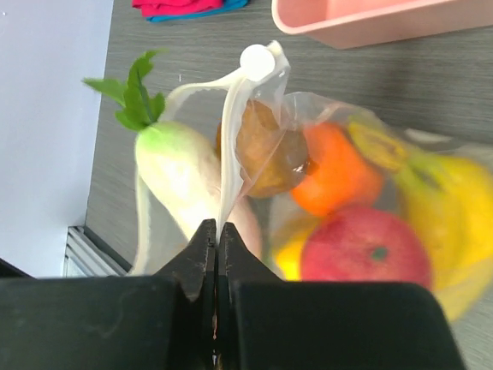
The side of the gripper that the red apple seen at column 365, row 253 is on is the right.
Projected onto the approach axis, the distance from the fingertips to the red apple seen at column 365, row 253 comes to 0.017 meters.
